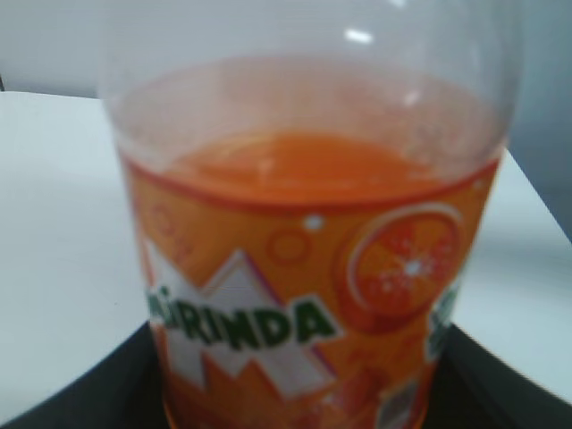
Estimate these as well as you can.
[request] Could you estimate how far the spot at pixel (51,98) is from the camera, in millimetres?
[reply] ~359 millimetres
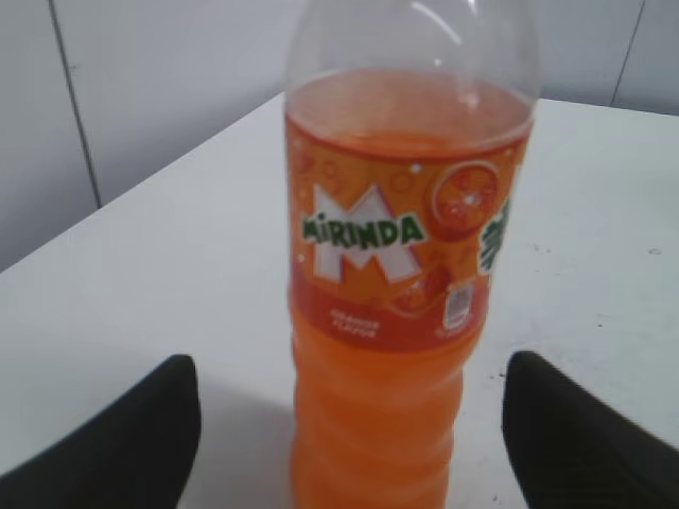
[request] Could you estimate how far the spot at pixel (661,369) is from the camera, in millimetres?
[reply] ~280 millimetres
